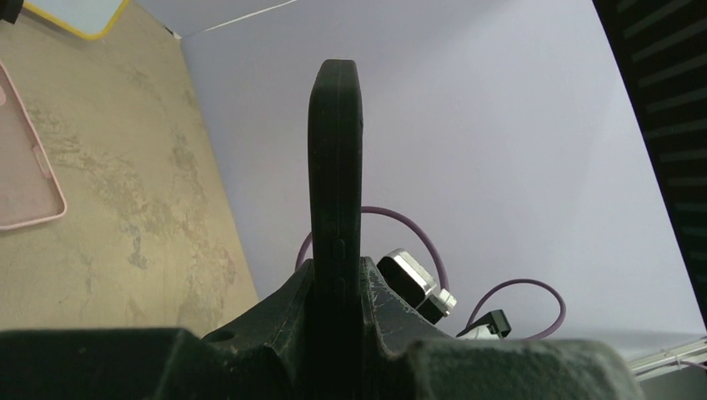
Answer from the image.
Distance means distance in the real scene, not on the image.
| range the spot at [554, 113] to the spot at [487, 173] | 8 inches. |
| more distant: the spot at [638, 82] or the spot at [450, 190] | The spot at [638, 82]. |
| shallower of the spot at [369, 131] and the spot at [54, 200] | The spot at [54, 200]. |
| further back: the spot at [619, 46] or the spot at [487, 173] | The spot at [619, 46]. |
| Distance (the spot at [638, 82], the spot at [369, 131]) | 85 inches. |
